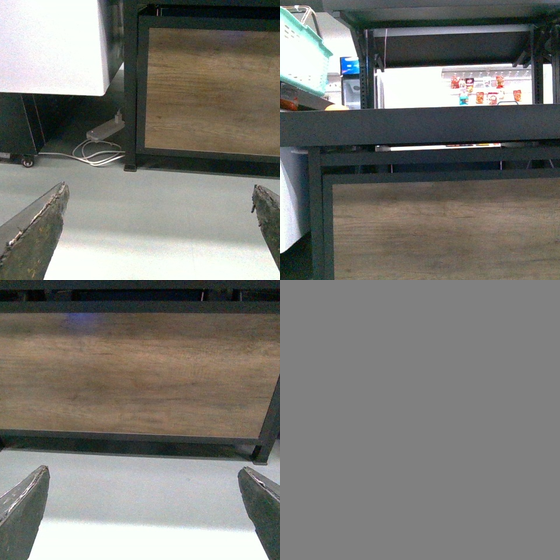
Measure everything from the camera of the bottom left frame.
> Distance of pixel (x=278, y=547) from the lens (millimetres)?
Depth: 81 mm.
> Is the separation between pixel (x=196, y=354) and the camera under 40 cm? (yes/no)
No
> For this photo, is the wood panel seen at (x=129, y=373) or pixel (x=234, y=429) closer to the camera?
The wood panel seen at (x=129, y=373) is closer.
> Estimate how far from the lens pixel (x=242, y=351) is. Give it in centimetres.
Its depth is about 67 cm.
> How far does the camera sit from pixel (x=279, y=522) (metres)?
Depth: 0.08 m.
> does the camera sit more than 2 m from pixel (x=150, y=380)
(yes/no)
No
